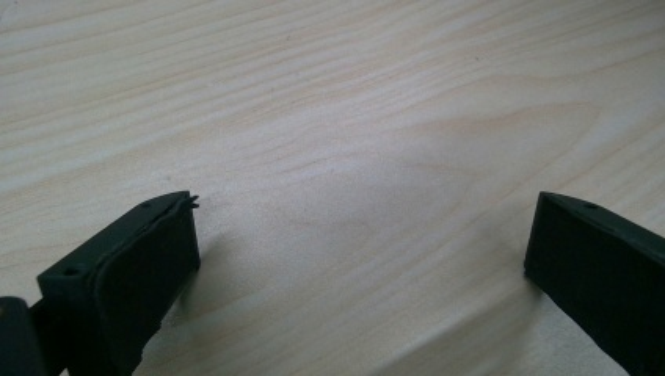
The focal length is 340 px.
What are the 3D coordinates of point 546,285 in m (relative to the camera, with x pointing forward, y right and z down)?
(0.086, 0.055, 0.025)

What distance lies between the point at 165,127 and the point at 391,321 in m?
0.097

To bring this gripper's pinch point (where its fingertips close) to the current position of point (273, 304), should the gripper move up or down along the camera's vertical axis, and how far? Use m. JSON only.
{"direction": "down", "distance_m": 0.024}

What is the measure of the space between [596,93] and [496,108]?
0.039 m

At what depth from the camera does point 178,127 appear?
0.386 ft

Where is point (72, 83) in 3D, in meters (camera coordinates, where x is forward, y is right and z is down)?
(0.127, -0.098, -0.039)

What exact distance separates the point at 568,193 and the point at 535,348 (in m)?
0.049

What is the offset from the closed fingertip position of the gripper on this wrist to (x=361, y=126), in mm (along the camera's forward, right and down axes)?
(4, 0, -29)

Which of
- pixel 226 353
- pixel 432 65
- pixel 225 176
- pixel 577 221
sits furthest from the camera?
pixel 432 65

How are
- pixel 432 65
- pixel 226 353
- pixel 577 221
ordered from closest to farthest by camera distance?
pixel 577 221
pixel 226 353
pixel 432 65

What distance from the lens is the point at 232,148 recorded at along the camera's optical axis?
0.114 metres

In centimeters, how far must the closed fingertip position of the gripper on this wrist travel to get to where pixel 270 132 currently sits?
4.1

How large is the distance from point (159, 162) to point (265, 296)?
5.8 centimetres

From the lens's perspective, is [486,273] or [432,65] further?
[432,65]

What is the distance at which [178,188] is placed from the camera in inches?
4.22

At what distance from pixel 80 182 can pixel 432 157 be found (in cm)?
11.4

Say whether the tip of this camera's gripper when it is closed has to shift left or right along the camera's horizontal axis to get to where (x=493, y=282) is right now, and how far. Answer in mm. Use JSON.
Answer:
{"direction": "right", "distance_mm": 35}

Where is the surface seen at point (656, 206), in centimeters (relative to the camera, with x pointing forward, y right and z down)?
(10.4, 10.0, 0.5)

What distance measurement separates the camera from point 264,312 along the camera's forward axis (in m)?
0.091

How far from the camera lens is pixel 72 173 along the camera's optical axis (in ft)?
0.362

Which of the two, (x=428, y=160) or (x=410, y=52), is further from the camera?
(x=410, y=52)

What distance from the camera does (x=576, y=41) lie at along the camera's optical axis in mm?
135

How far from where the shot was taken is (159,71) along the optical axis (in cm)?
12.9

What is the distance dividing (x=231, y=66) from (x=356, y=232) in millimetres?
81

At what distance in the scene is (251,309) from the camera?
0.299ft

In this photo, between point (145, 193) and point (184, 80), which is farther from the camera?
point (184, 80)

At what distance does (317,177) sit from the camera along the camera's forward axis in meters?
0.108
